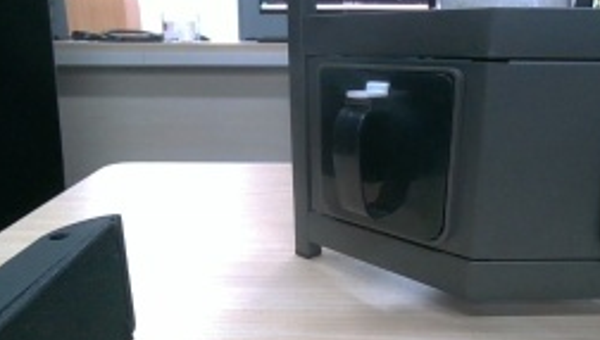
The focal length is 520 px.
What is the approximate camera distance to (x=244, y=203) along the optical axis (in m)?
0.494

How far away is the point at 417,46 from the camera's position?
0.273m

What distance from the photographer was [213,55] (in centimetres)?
162.5

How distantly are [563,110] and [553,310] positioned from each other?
11.8cm

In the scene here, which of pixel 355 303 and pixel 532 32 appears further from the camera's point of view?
pixel 355 303

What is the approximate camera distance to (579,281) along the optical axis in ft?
0.866

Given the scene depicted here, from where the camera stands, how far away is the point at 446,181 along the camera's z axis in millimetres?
263

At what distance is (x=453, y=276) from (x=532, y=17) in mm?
134

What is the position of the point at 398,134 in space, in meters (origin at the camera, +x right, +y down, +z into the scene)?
(0.053, -0.019, 0.278)

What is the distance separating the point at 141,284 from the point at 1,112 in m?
1.258

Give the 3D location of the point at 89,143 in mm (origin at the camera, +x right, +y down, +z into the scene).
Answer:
(-681, -83, 1718)

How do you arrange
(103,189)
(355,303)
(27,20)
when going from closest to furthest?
(355,303) < (103,189) < (27,20)

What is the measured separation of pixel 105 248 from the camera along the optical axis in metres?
0.091

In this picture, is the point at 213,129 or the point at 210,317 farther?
the point at 213,129

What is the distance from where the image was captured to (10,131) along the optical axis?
4.540ft

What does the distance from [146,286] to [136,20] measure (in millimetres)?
4014

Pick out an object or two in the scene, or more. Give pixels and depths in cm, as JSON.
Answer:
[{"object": "box", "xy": [546, 162], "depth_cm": 25.2}]

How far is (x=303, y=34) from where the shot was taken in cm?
33.1
